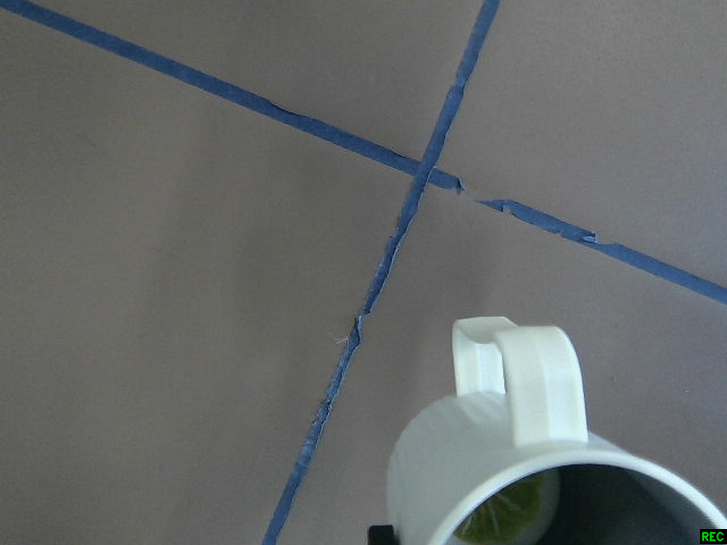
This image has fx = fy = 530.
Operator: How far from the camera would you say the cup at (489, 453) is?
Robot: approx. 15.0 cm
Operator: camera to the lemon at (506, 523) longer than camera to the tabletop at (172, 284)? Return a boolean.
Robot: false
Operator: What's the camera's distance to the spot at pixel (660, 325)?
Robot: approx. 36.6 cm
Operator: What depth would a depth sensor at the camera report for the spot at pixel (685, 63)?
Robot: approx. 33.8 cm
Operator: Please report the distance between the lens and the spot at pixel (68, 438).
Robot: approx. 37.4 cm
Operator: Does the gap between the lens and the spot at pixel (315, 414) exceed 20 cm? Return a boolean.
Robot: true
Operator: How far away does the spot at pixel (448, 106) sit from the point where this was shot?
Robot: approx. 34.0 cm
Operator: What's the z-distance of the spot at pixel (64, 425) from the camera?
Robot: approx. 37.2 cm
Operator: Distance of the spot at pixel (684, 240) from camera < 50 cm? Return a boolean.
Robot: true
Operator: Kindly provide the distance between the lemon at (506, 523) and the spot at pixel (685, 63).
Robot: approx. 30.8 cm
